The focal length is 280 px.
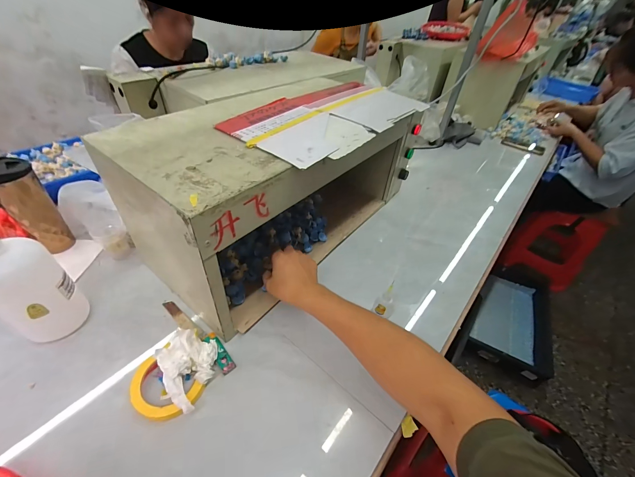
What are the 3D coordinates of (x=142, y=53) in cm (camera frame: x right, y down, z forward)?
(-63.3, -67.0, 102.8)

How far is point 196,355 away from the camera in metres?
0.445

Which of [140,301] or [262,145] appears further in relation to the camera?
[140,301]

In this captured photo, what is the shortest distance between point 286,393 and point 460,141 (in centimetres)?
111.3

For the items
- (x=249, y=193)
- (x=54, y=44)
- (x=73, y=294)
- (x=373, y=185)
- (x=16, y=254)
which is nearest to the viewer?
(x=249, y=193)

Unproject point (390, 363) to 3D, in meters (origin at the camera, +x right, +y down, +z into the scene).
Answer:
(0.096, 0.163, 0.371)

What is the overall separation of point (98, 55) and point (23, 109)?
0.486 metres

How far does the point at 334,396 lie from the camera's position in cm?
45.1

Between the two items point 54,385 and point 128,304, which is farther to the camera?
point 128,304

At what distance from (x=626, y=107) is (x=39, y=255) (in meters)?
1.824

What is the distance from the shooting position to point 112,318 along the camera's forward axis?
53.0 centimetres

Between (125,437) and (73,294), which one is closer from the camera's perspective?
(125,437)

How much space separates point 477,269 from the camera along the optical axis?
0.657m

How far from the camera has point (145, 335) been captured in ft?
1.683

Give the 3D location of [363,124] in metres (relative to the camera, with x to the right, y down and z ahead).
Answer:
(0.086, -0.209, 0.525)

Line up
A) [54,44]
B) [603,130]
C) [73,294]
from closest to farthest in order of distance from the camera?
[73,294] < [603,130] < [54,44]

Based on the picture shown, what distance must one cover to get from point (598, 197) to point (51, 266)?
5.964 ft

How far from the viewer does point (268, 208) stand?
41.8 centimetres

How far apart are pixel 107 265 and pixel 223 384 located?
37.6 centimetres

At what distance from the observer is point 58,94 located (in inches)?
59.16

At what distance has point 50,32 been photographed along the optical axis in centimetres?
147.2

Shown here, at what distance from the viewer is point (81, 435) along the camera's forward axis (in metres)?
0.363

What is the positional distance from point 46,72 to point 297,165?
1853mm
